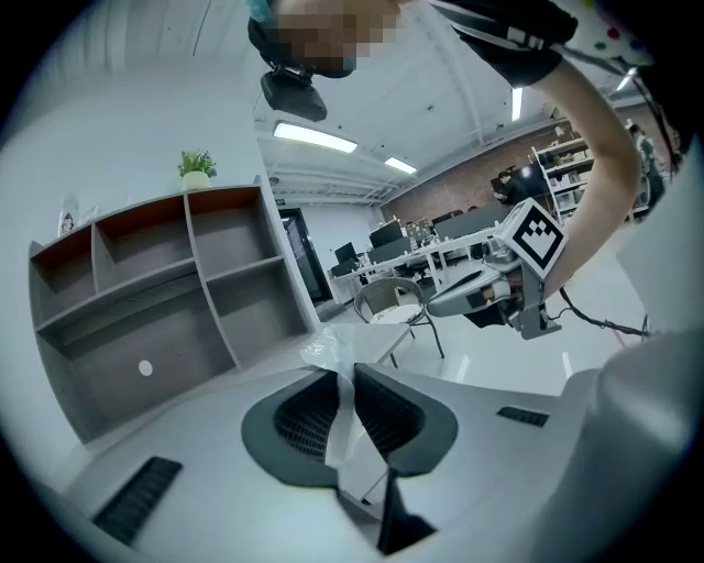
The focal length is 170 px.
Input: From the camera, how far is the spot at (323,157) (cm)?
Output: 256.2 cm
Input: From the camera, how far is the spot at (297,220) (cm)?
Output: 383.7 cm
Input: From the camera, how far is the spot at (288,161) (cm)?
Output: 229.4 cm
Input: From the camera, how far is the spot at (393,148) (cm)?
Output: 293.6 cm
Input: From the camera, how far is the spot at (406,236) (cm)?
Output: 232.8 cm
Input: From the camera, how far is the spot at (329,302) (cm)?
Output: 403.1 cm
